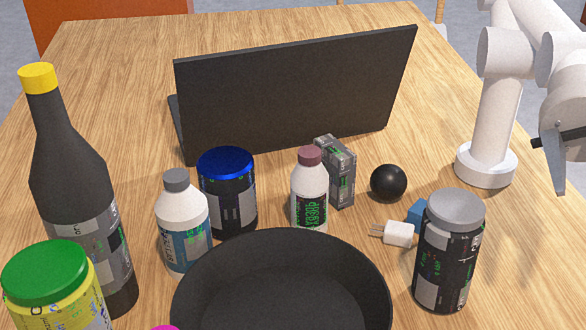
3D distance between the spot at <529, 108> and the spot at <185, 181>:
223.3 cm
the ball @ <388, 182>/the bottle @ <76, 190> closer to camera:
the bottle
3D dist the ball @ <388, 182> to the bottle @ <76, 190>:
41.8 cm
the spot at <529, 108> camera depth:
249.2 cm
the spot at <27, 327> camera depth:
50.8 cm
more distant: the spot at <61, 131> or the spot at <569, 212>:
the spot at <569, 212>
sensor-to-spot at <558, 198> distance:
80.5 cm
